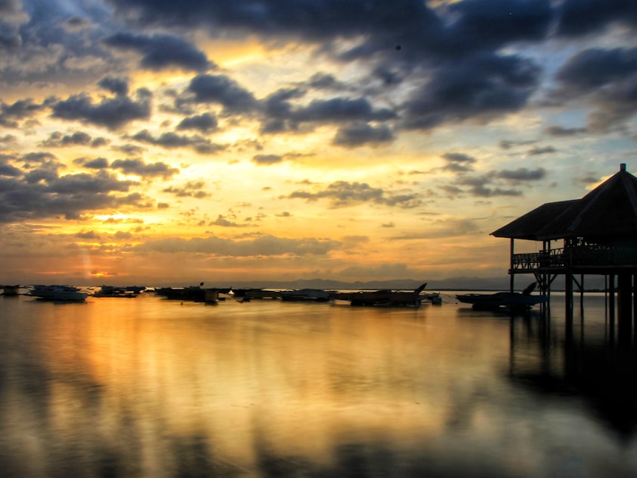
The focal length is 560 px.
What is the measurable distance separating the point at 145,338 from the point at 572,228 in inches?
954

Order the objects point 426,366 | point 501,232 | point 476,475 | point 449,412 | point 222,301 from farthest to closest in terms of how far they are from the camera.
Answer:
point 222,301, point 501,232, point 426,366, point 449,412, point 476,475

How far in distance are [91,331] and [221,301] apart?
150 ft

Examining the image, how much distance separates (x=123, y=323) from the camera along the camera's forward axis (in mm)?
36660

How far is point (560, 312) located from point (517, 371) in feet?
131

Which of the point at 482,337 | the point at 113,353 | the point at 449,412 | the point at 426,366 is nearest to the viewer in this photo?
the point at 449,412

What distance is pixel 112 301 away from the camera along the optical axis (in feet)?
257

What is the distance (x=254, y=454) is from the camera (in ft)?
28.7

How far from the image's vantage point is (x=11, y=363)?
18666 mm

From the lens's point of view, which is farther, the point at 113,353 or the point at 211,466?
the point at 113,353

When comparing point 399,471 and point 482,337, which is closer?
point 399,471

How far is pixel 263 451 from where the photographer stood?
8.95 meters

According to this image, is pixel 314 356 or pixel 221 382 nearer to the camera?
pixel 221 382

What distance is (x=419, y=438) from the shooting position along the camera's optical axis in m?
9.71

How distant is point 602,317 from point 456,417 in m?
38.8

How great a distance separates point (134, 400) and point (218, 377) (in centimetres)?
340

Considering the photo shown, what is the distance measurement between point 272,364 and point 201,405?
252 inches

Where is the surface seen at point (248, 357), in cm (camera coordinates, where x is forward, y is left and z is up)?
(2010, 250, -427)

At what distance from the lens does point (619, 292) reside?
119ft

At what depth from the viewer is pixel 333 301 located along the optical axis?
7813cm

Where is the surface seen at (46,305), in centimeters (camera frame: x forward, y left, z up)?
(6259, 3038, -747)

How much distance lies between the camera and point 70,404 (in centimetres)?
1233

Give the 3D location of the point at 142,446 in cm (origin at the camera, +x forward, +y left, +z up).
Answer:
(913, 288, -339)
